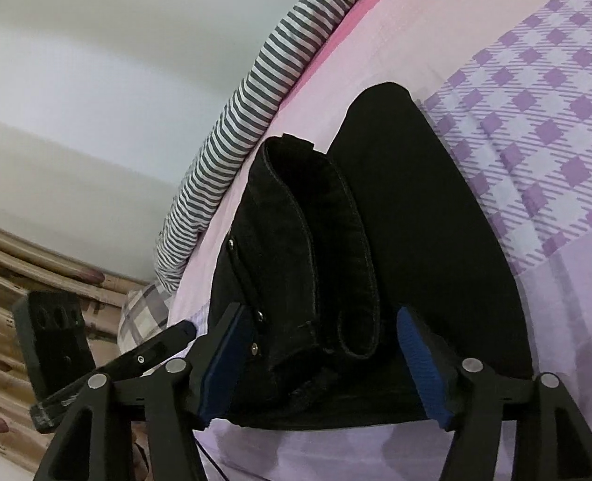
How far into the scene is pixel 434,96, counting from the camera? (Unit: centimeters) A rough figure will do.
17
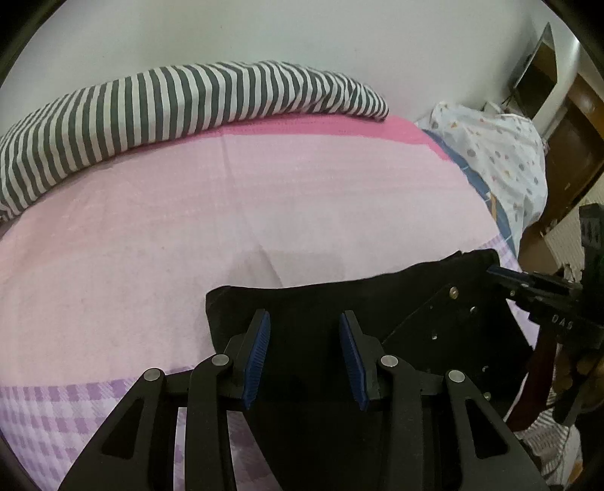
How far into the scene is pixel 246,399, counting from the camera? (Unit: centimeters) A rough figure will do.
6
